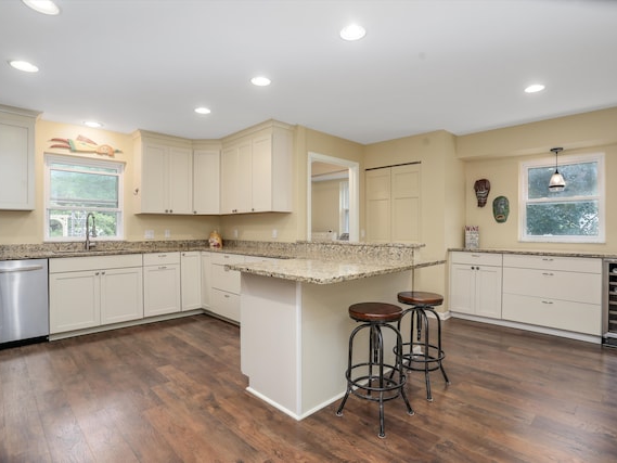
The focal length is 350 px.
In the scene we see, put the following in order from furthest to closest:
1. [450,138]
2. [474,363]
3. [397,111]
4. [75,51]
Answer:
[450,138] > [397,111] > [474,363] > [75,51]

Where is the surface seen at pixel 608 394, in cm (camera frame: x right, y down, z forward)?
(213, 115, 243)

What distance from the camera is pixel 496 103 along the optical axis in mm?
3499

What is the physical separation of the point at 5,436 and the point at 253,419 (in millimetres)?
1364

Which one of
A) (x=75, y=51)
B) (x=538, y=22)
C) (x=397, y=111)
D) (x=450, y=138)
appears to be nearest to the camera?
(x=538, y=22)

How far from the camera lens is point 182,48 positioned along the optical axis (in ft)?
8.07

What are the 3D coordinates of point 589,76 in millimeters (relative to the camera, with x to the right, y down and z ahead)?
(2319, -1278, 2827)

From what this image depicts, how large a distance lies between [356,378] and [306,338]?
0.53 metres

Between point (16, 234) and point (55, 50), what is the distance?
7.95 ft

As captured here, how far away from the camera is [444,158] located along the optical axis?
4.41m

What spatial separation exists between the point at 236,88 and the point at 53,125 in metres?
2.54

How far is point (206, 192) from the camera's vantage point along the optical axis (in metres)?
5.00

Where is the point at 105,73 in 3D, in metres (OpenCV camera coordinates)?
(-1.65, -1.29, 2.87)

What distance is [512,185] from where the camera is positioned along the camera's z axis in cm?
455

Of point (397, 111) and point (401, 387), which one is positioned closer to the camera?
point (401, 387)

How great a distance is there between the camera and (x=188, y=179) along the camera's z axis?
494cm

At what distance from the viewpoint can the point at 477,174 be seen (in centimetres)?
483

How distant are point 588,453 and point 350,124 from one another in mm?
3602

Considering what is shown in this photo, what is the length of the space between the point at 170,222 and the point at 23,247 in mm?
1669

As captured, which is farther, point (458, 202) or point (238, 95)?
point (458, 202)

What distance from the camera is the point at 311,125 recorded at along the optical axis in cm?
429

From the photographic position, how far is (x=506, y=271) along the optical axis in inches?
161
